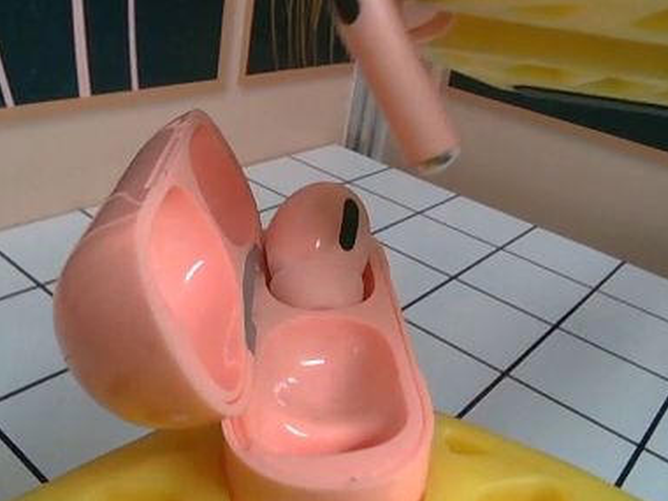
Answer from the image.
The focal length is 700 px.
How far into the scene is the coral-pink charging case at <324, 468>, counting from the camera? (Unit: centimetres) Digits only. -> 7
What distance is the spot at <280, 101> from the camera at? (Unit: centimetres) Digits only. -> 83
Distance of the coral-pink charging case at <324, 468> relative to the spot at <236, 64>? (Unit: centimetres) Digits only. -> 72
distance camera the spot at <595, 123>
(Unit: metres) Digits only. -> 0.79
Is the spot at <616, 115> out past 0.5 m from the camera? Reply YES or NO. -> YES
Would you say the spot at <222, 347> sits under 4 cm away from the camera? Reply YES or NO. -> NO
